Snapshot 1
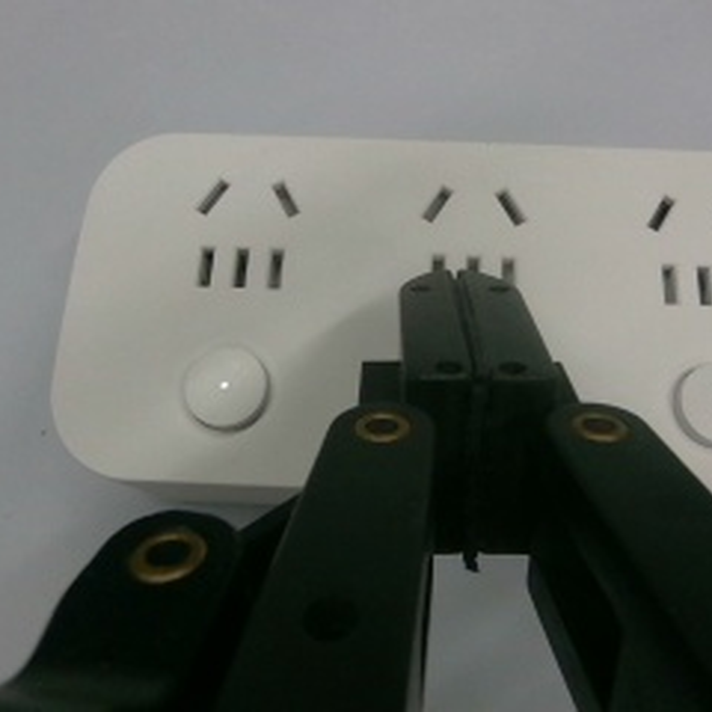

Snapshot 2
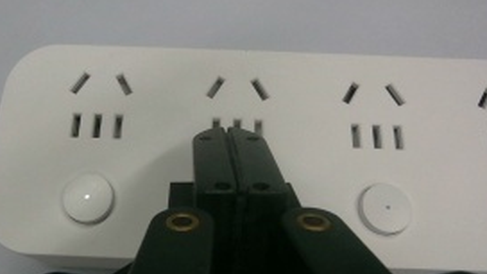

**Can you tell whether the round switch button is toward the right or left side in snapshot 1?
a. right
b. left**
b. left

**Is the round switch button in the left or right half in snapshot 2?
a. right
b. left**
b. left

